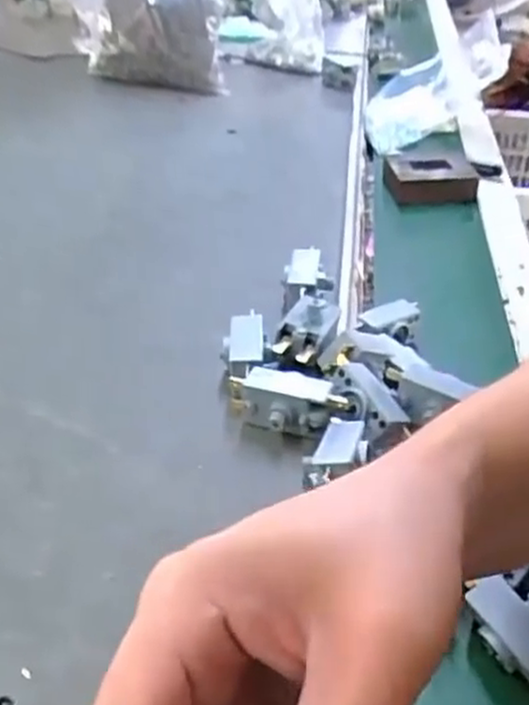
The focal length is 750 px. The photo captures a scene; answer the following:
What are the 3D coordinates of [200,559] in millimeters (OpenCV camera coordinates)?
(-14, 47, 168)

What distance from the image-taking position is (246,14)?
3.519 feet

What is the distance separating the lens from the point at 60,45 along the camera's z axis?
1.052 meters

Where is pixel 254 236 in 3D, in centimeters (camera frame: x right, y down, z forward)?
(-0.8, -9.4, 61.9)

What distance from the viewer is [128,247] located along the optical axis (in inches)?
23.13

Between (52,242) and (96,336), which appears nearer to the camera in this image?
(96,336)

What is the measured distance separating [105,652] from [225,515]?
0.282 ft

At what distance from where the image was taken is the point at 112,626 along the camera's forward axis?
12.39 inches

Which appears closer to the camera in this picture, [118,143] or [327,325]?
[327,325]

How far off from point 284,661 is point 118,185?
0.542 metres

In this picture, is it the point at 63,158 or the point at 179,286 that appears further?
the point at 63,158

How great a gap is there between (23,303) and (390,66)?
687 mm

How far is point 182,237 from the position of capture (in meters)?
0.604

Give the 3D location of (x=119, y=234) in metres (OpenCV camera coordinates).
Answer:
(-0.113, -0.091, 0.597)

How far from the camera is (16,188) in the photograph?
63.1 centimetres

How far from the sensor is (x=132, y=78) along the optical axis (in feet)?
2.816

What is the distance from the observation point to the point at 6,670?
0.301 m

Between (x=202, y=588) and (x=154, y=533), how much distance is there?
0.198 metres

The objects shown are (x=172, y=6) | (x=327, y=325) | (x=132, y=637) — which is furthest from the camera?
(x=172, y=6)

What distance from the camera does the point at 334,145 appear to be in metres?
0.749

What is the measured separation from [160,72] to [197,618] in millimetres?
781

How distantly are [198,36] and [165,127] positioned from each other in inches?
5.93

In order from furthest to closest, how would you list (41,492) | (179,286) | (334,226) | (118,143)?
(118,143) > (334,226) > (179,286) > (41,492)
